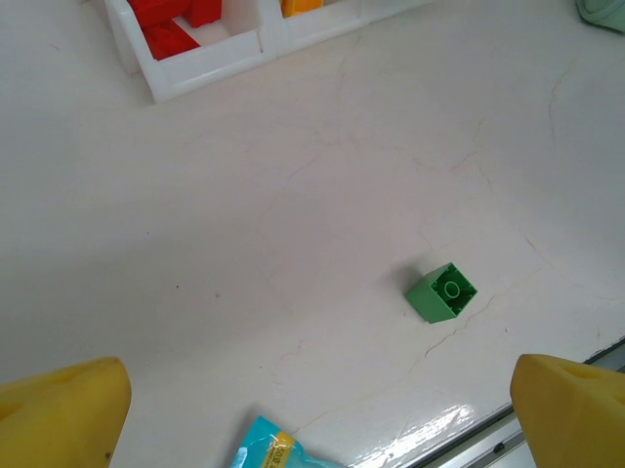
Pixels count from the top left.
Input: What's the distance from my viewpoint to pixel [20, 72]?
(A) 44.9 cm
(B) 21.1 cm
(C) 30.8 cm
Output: (C)
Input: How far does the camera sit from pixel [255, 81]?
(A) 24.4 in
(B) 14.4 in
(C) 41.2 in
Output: (B)
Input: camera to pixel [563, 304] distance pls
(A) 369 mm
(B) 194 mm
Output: (A)
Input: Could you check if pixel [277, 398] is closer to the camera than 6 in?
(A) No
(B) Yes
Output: (A)
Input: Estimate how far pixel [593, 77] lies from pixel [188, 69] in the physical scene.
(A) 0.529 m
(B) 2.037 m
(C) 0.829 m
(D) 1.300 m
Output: (A)
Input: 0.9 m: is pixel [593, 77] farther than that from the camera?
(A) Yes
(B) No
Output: (B)
